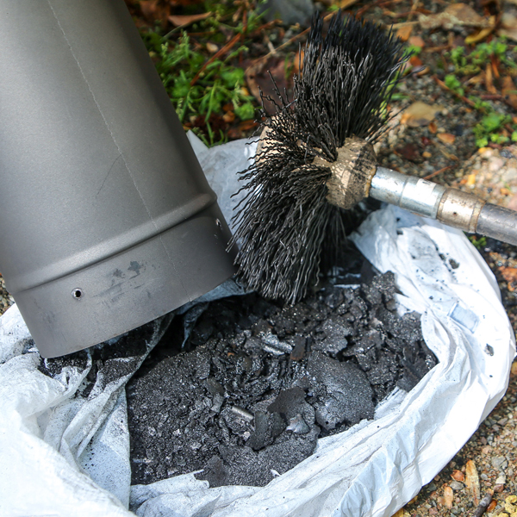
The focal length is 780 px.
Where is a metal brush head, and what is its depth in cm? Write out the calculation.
Location: (308, 136)
Edge pixels: (259, 291), (365, 22)
Span in pixels = sqrt((365 - 259)**2 + (291 - 22)**2) = 289 px
Physical span ~ 15.7 cm
Depth = focal length * physical span / span in pixels = 780 * 15.7 / 289 = 42.4 cm
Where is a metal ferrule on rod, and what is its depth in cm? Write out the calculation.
Location: (407, 192)
Edge pixels: (371, 180), (439, 202)
Span in pixels = sqrt((439 - 371)**2 + (202 - 180)**2) = 71 px
Physical span ~ 3.9 cm
Depth = focal length * physical span / span in pixels = 780 * 3.9 / 71 = 42.8 cm
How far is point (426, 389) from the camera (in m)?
0.411
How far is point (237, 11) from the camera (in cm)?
56.9
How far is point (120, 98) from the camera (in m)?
0.390
